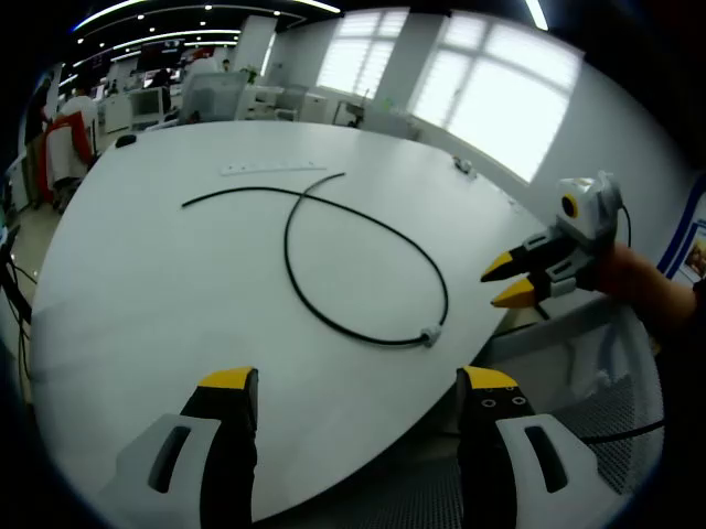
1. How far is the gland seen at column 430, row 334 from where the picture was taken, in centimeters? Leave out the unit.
31.1
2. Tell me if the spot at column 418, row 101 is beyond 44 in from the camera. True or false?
true
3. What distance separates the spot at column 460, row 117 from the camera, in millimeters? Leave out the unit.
2040
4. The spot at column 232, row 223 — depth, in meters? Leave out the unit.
0.480
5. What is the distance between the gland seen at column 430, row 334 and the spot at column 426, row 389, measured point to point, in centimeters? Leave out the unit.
8.3
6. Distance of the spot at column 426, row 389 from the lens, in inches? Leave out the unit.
10.0
